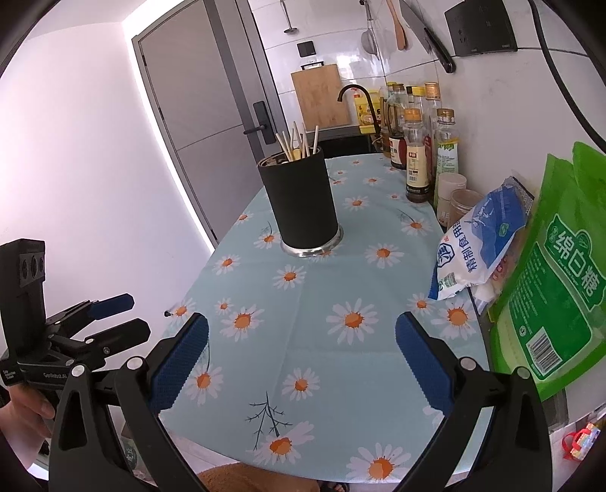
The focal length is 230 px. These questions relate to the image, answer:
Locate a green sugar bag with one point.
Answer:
[556,265]

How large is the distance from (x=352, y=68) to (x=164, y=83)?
1.233 m

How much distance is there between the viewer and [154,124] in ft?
4.191

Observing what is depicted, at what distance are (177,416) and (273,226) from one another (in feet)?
1.357

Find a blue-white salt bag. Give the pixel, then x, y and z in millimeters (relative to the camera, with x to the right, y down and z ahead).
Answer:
(477, 242), at (224, -12, 231)

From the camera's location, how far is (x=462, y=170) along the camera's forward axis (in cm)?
35.6

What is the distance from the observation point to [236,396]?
226 millimetres

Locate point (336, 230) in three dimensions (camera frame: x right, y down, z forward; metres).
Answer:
(0.064, -0.038, 0.414)

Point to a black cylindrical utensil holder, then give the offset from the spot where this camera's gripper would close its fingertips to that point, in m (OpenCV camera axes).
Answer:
(301, 200), offset (0.001, -0.114, 0.219)

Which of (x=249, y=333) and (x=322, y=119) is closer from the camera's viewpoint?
(x=249, y=333)

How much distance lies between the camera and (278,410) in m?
0.206

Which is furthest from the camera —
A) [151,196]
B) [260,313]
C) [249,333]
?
[151,196]

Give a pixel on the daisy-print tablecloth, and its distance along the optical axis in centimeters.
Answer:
(341,340), 25.9 centimeters

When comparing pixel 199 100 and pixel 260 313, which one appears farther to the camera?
pixel 199 100

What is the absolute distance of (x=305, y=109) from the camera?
43.65 inches

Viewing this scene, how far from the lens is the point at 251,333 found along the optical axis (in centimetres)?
30.0

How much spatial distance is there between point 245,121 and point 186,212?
88.7 cm

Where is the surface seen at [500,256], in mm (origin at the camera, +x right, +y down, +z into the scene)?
(207, 5, 175)

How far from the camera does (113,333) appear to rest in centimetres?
11.4

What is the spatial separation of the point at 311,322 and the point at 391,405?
14.7cm

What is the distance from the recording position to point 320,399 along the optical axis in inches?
8.13
